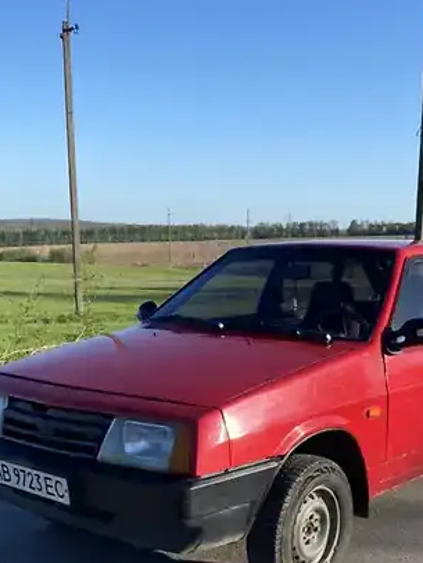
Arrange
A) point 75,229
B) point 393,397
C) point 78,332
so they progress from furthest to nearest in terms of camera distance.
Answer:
point 75,229, point 78,332, point 393,397

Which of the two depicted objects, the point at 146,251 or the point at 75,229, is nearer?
the point at 75,229

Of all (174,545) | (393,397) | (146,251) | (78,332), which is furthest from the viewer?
(146,251)

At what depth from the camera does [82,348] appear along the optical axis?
4570 millimetres

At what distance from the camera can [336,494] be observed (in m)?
3.88

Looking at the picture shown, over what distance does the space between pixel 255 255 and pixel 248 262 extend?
0.06 metres

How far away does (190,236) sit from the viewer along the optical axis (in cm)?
7897

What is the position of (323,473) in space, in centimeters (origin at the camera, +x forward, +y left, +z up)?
(379, -51, -88)

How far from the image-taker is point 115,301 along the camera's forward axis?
26621 mm

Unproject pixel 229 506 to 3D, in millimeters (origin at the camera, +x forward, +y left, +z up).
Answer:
(3405, -73, -923)

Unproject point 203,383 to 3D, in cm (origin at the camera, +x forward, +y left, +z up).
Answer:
(368, 4, -44)

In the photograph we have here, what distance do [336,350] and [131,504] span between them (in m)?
1.32

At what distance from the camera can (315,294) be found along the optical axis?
4.79m

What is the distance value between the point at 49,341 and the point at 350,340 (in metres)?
8.82

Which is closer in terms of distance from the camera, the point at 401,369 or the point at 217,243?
the point at 401,369

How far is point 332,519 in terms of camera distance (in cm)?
390

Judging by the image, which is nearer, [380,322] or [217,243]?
[380,322]

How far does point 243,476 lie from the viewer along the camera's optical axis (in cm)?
345

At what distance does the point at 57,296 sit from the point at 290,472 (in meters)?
26.7

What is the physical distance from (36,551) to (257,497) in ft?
4.96

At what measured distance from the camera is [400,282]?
462 centimetres

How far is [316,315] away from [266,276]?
645 mm

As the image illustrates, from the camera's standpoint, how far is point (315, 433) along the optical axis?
376cm
